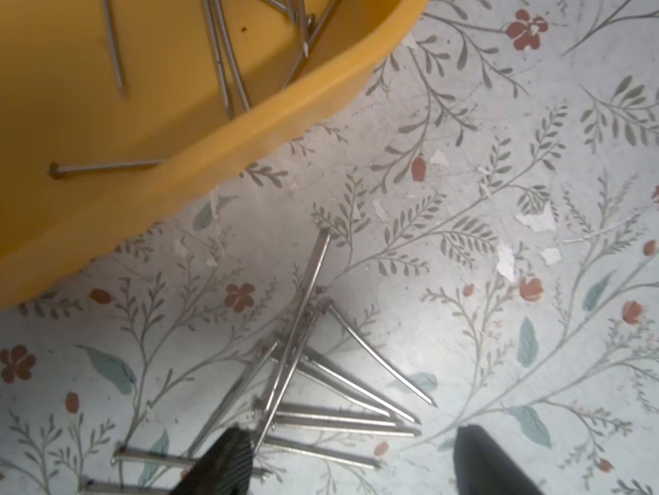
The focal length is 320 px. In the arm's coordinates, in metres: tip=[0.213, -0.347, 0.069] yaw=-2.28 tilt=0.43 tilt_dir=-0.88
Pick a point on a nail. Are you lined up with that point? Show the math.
Nail: at (335, 313)
Where the gripper would land: (339, 369)
Error right in the image ≈ -0.002 m
Error up in the image ≈ 0.026 m
Image right, in the arm's axes = (cos(yaw), sin(yaw)) = (cos(-2.28), sin(-2.28)) = (-0.651, -0.759)
Image up, in the arm's axes = (-sin(yaw), cos(yaw)) = (0.759, -0.651)
Move = error right × image right + error up × image up = -0.002 × (-0.651, -0.759) + 0.026 × (0.759, -0.651) = (0.021, -0.015) m
Goal = tip + move = (0.213, -0.347) + (0.021, -0.015) = (0.234, -0.362) m
Distance to move = √(0.021² + (-0.015)²) = 0.026 m
Lined up (within 0.02 m)? 0.026 ≥ 0.02, so no
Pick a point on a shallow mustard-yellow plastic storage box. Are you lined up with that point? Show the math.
Shallow mustard-yellow plastic storage box: at (8, 99)
Where the gripper would land: (339, 369)
Error right in the image ≈ -0.137 m
Error up in the image ≈ 0.113 m
Image right, in the arm's axes = (cos(yaw), sin(yaw)) = (cos(-2.28), sin(-2.28)) = (-0.651, -0.759)
Image up, in the arm's axes = (-sin(yaw), cos(yaw)) = (0.759, -0.651)
Move = error right × image right + error up × image up = -0.137 × (-0.651, -0.759) + 0.113 × (0.759, -0.651) = (0.175, 0.030) m
Goal = tip + move = (0.213, -0.347) + (0.175, 0.030) = (0.388, -0.317) m
Distance to move = √(0.175² + 0.030²) = 0.178 m
Lined up (within 0.02 m)? 0.178 ≥ 0.02, so no
